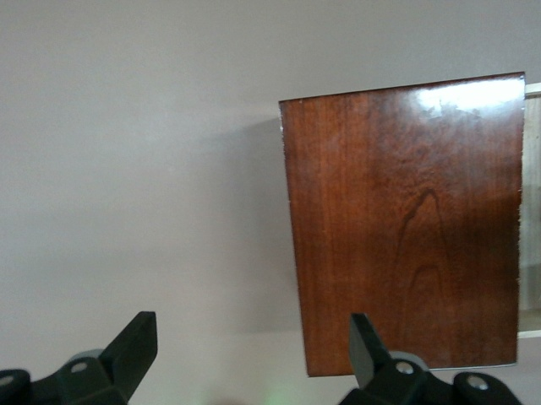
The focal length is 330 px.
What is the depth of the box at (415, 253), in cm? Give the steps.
Actual size ≈ 32.8 cm
Opposite edges: (401, 87), (425, 360)
Apparent size = √((425 - 401)² + (360 - 87)²) = 274 px
Depth = focal length × actual size / apparent size = 330 × 32.8 / 274 = 39.5 cm
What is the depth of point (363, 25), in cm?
53.1
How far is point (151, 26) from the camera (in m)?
0.552
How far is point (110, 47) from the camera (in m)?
0.563
